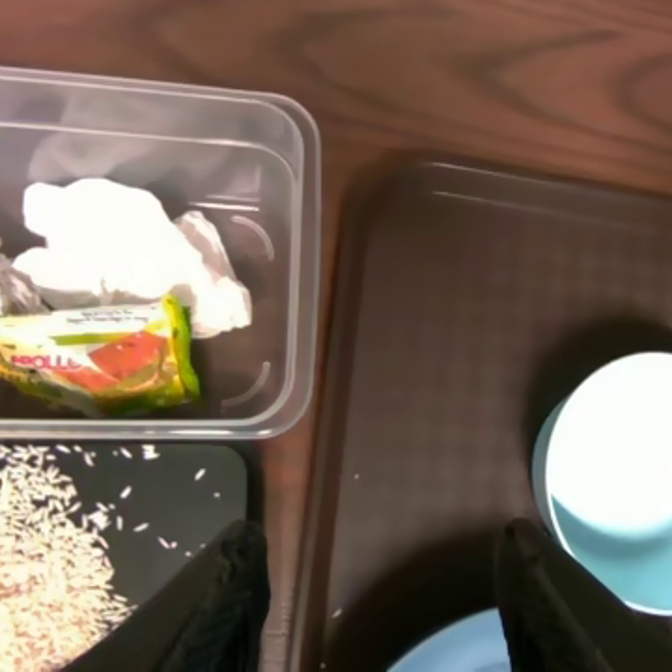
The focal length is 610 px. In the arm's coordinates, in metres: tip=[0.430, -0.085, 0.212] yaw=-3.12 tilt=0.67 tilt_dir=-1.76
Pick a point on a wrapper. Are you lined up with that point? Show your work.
Wrapper: at (55, 351)
Going straight down, the gripper lands at: (302, 484)
Offset right in the picture ≈ -0.110 m
Offset up in the picture ≈ 0.056 m
Picture right, in the arm's axes = (cos(yaw), sin(yaw)) = (cos(-3.12), sin(-3.12)) = (-1.000, -0.022)
Picture up, in the arm's axes = (-sin(yaw), cos(yaw)) = (0.022, -1.000)
Move = offset right · picture right + offset up · picture up = -0.110 · (-1.000, -0.022) + 0.056 · (0.022, -1.000) = (0.111, -0.054) m
Goal = tip + move = (0.430, -0.085) + (0.111, -0.054) = (0.541, -0.139) m
Length of the move = √(0.111² + (-0.054)²) = 0.123 m
Lined up (within 0.02 m)? 0.123 ≥ 0.02, so no
